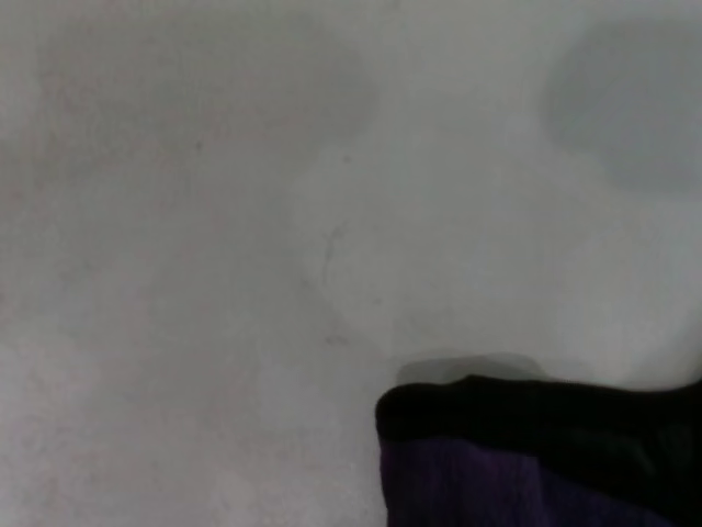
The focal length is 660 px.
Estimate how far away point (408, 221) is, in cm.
23.8
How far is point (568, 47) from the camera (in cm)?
23.5
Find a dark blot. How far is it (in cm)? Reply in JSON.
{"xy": [622, 96], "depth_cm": 23.1}
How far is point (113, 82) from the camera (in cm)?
25.4
